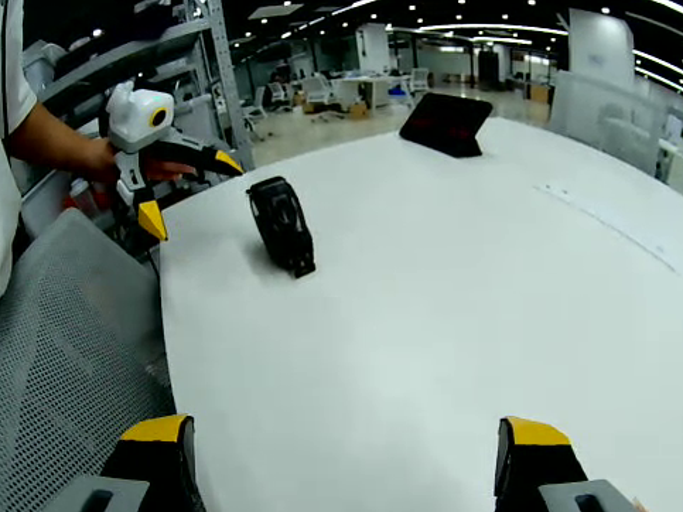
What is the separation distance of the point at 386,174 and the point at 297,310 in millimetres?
327

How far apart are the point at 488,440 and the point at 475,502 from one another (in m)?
0.044

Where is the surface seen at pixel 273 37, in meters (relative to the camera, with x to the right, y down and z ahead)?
(-1.345, -4.330, 4.649)

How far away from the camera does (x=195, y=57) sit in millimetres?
1166

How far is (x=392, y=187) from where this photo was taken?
45.8cm

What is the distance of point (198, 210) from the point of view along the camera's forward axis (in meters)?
0.496

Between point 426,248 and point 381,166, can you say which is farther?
point 381,166

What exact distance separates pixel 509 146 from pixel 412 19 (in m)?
6.077

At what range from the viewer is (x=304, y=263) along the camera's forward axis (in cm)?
30.8

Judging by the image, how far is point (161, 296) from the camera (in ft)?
1.017

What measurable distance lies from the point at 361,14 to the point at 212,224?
6.279 m

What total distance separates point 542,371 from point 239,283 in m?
0.299

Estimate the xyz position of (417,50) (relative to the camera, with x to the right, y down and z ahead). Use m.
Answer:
(1.499, -4.160, 4.843)

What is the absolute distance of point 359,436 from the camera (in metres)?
0.167

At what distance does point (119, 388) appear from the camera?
0.182m

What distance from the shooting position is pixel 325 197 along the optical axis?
452mm

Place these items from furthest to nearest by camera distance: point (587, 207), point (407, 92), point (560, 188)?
point (407, 92) → point (560, 188) → point (587, 207)

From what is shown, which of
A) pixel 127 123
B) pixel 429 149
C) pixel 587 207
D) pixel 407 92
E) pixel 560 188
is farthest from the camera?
pixel 407 92

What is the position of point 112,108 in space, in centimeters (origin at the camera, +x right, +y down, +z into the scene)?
(-26.1, -17.3, 23.6)

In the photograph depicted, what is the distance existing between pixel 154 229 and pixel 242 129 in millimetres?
858

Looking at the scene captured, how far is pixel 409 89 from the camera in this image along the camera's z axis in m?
4.706

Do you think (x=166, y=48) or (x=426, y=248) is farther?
(x=166, y=48)

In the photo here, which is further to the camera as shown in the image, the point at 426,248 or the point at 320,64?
the point at 320,64
